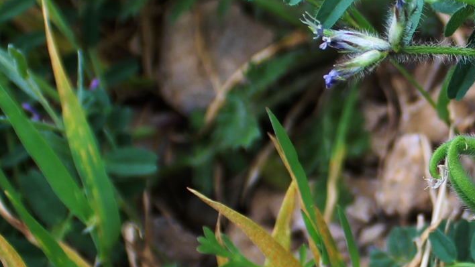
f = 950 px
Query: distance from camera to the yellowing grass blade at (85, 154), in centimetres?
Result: around 20 centimetres
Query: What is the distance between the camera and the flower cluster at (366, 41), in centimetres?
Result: around 16 centimetres
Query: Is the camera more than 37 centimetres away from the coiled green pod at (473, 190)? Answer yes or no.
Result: no
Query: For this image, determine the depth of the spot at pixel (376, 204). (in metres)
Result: around 0.26 metres
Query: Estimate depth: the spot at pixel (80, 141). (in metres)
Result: around 0.20 metres
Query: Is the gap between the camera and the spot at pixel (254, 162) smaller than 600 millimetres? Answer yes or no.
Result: yes
